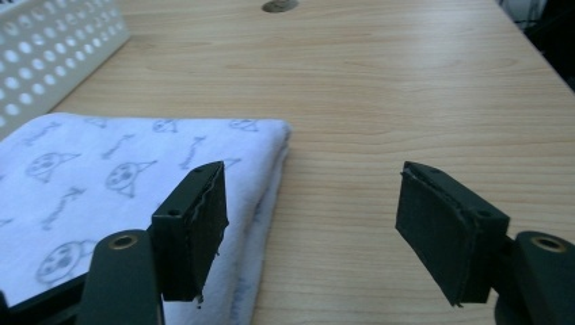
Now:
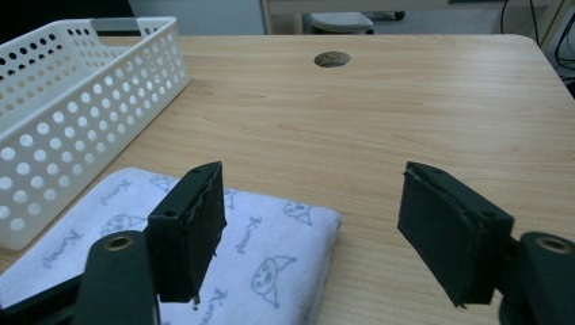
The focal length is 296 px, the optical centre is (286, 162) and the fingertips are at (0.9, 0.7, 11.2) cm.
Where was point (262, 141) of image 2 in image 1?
[209, 81]
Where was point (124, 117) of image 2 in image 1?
[51, 66]
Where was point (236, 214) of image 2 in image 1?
[180, 136]
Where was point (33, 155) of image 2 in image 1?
out of view
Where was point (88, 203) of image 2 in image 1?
[9, 145]
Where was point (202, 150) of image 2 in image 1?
[146, 96]
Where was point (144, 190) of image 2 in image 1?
[77, 128]
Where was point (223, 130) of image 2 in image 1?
[167, 76]
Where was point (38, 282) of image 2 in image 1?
out of view
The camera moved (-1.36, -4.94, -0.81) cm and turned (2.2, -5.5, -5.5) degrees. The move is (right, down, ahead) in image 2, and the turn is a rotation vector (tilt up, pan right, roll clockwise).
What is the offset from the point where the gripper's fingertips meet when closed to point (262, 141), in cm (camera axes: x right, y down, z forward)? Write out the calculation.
Same point in image 1: (209, 81)
Lens distortion: small
Without the rotation = (209, 81) rotated by (-2.2, 5.5, 5.5) degrees = (247, 89)
Disparity in y = 89 - 141 = -52 px
Pixels from centre = 89 - 162 = -73 px
Depth = (focal length × move down - pixels from centre × move ahead) / disparity = (296 × (-4.94) - (-73) × (-0.81)) / (-52) = (-1462.24 - 59.13) / (-52) = -1521.37 / (-52) = 29.3 cm
Right of the camera = (x - centre x) × depth / focal length = (262 - 286) × 29.3 / 296 = -2.4 cm
Down from the camera = (y - centre y) × depth / focal length = (141 - 162) × 29.3 / 296 = -2.1 cm
From the fingertips = (right, down, depth) - fingertips = (-2.4, -2.1, 29.3) - (0.9, 0.7, 11.2) = (-3.3, -2.8, 18.1) cm
Between the fingers? no
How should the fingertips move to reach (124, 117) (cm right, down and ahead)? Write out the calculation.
Same point in image 1: (51, 66)
Lens distortion: small
Without the rotation = (51, 66) rotated by (-2.2, 5.5, 5.5) degrees = (105, 65)
Disparity in y = 65 - 117 = -52 px
Pixels from centre = 65 - 162 = -97 px
Depth = (focal length × move down - pixels from centre × move ahead) / disparity = (296 × (-4.94) - (-97) × (-0.81)) / (-52) = (-1462.24 - 78.57) / (-52) = -1540.81 / (-52) = 29.6 cm
Right of the camera ≈ -16.4 cm
Down from the camera ≈ -4.6 cm
From the fingertips = (right, down, depth) - fingertips = (-16.4, -4.6, 29.6) - (0.9, 0.7, 11.2) = (-17.3, -5.3, 18.4) cm
Between the fingers? no
